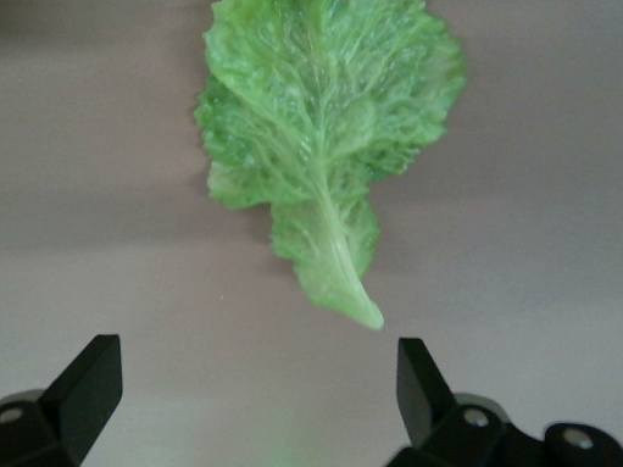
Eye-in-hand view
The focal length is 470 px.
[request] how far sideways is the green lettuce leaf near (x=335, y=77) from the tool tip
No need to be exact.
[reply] 3 cm right
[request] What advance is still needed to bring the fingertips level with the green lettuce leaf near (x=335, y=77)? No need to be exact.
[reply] 4 cm
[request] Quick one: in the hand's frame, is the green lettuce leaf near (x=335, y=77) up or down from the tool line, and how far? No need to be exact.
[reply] 10 cm up
